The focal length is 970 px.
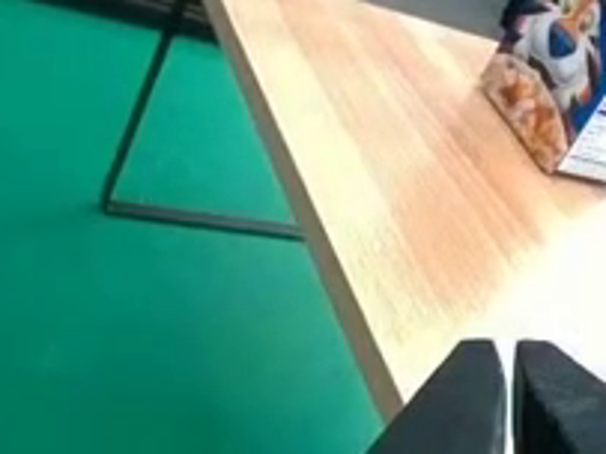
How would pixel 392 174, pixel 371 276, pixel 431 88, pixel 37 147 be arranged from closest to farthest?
pixel 371 276 → pixel 392 174 → pixel 431 88 → pixel 37 147

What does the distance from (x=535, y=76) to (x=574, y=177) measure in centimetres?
4.7

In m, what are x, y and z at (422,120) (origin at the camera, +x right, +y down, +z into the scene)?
(0.050, -0.043, 0.393)

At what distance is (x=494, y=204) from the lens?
36.1cm

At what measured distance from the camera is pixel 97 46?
2.112 feet

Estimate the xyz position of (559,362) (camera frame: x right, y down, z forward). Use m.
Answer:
(0.026, 0.014, 0.094)

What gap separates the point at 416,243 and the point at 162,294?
195 millimetres

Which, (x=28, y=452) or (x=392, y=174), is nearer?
(x=392, y=174)

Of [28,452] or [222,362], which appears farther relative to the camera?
[222,362]

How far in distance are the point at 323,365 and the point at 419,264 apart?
7.42 inches

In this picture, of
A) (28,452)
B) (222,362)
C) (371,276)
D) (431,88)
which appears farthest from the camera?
(222,362)

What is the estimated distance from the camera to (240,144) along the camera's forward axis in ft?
2.03

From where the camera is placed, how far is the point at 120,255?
49.2 cm

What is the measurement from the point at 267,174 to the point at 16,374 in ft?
0.77

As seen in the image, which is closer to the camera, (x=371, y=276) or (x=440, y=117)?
(x=371, y=276)

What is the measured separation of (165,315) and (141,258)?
0.04 m

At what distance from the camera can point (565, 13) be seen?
0.40m

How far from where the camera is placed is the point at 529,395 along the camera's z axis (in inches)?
3.47

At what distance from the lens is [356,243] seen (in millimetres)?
302

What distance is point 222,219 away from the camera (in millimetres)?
542

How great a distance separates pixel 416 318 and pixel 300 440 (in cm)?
17.3

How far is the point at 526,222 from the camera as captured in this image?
0.36 meters

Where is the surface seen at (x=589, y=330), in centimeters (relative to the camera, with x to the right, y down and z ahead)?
(9.7, 3.5, 31.8)
